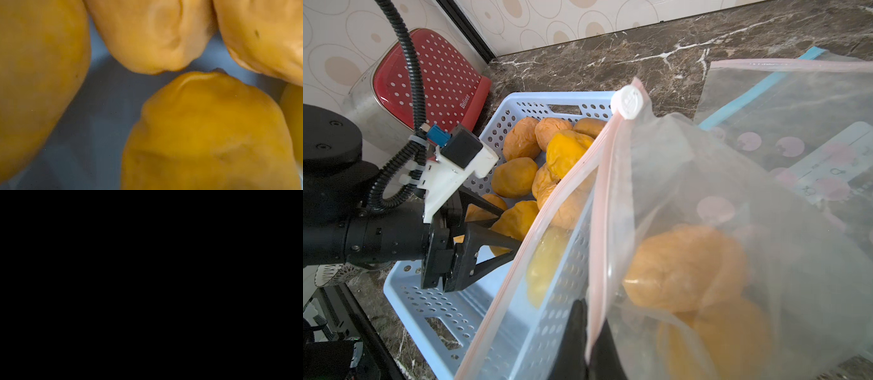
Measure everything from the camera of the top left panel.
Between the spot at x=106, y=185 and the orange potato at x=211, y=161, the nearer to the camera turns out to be the orange potato at x=211, y=161.
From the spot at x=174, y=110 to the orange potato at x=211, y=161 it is 1.9 cm.
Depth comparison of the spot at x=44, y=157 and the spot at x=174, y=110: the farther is the spot at x=44, y=157.
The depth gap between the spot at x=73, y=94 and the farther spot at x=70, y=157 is 3.5 cm.
